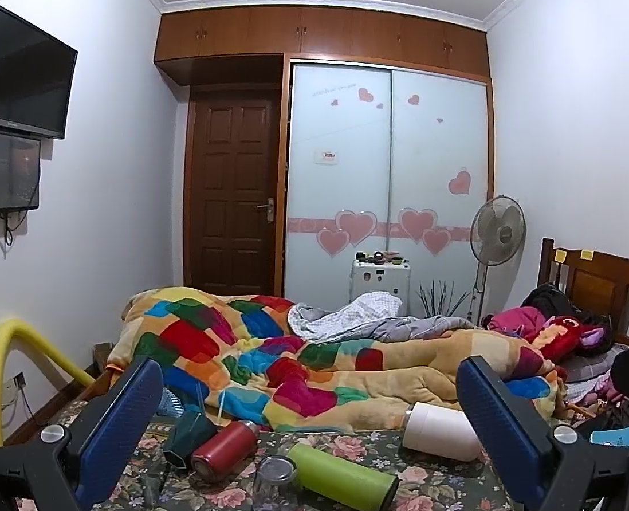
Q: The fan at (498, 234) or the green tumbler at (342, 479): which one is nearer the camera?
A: The green tumbler
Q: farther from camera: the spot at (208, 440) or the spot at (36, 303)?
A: The spot at (36, 303)
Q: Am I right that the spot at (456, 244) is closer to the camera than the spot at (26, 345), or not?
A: No
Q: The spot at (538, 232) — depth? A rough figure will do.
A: 179cm
